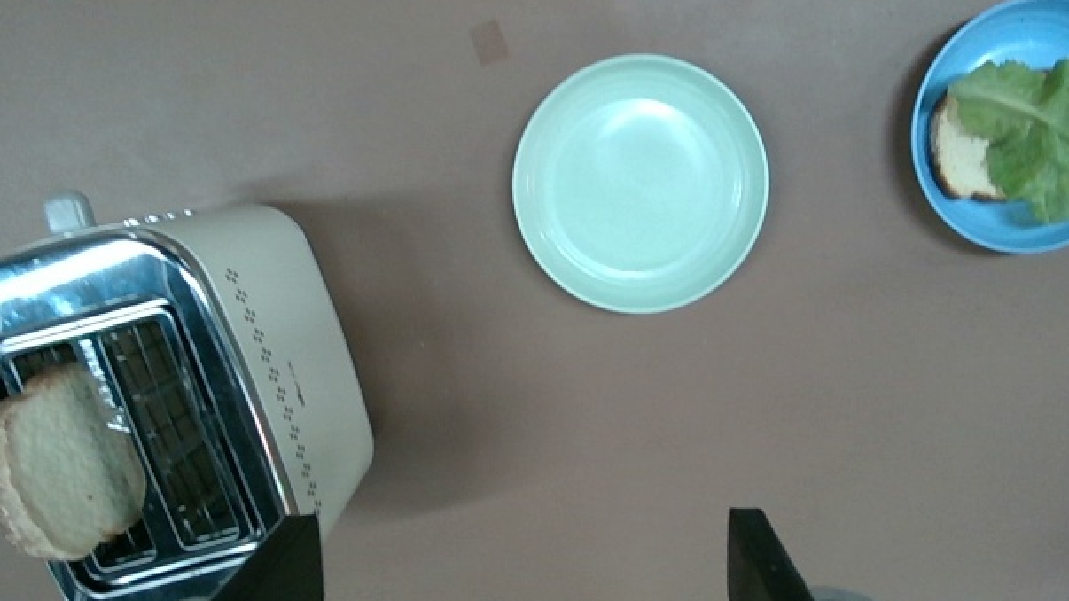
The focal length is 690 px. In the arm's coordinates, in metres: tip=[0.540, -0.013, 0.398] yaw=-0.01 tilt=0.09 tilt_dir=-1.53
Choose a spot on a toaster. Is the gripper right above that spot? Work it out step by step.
Toaster: pixel (199, 320)
Where the gripper would land: (557, 256)
Offset right in the image ≈ -0.199 m
Offset up in the image ≈ -0.004 m
Image right, in the arm's axes = (cos(yaw), sin(yaw)) = (cos(-0.01), sin(-0.01)) = (1.000, -0.010)
Image up, in the arm's axes = (-sin(yaw), cos(yaw)) = (0.010, 1.000)
Move = offset right × image right + offset up × image up = -0.199 × (1.000, -0.010) + (-0.004) × (0.010, 1.000) = (-0.199, -0.002) m
New position = tip + move = (0.540, -0.013) + (-0.199, -0.002) = (0.341, -0.015) m
Length of the move = √((-0.199)² + (-0.002)²) = 0.199 m
Lined up (within 0.02 m)? 0.199 ≥ 0.02, so no
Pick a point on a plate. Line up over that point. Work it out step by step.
Plate: pixel (640, 174)
Where the gripper would land: (557, 256)
Offset right in the image ≈ 0.067 m
Offset up in the image ≈ 0.062 m
Image right, in the arm's axes = (cos(yaw), sin(yaw)) = (cos(-0.01), sin(-0.01)) = (1.000, -0.010)
Image up, in the arm's axes = (-sin(yaw), cos(yaw)) = (0.010, 1.000)
Move = offset right × image right + offset up × image up = 0.067 × (1.000, -0.010) + 0.062 × (0.010, 1.000) = (0.068, 0.061) m
New position = tip + move = (0.540, -0.013) + (0.068, 0.061) = (0.608, 0.048) m
Length of the move = √(0.068² + 0.061²) = 0.091 m
Lined up before the move (within 0.02 m)? 0.091 ≥ 0.02, so no
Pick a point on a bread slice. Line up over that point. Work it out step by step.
Bread slice: pixel (73, 479)
Where the gripper would land: (557, 256)
Offset right in the image ≈ -0.270 m
Offset up in the image ≈ -0.089 m
Image right, in the arm's axes = (cos(yaw), sin(yaw)) = (cos(-0.01), sin(-0.01)) = (1.000, -0.010)
Image up, in the arm's axes = (-sin(yaw), cos(yaw)) = (0.010, 1.000)
Move = offset right × image right + offset up × image up = -0.270 × (1.000, -0.010) + (-0.089) × (0.010, 1.000) = (-0.271, -0.086) m
New position = tip + move = (0.540, -0.013) + (-0.271, -0.086) = (0.269, -0.099) m
Length of the move = √((-0.271)² + (-0.086)²) = 0.284 m
Lined up before the move (within 0.02 m)? 0.284 ≥ 0.02, so no
